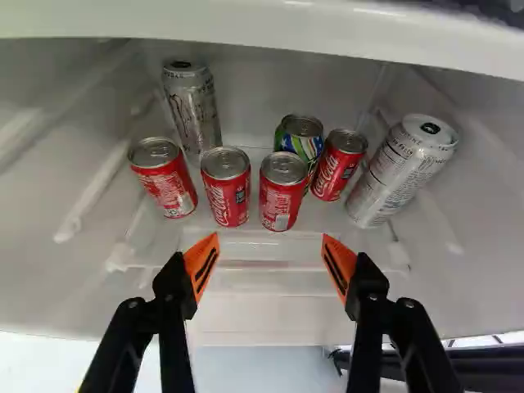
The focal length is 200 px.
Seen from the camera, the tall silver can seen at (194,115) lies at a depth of 26.3 centimeters.
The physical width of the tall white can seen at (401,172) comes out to 6.3 centimeters.
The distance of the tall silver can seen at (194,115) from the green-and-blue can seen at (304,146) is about 15.4 centimeters.
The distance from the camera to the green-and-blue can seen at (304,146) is 24.3 centimeters.
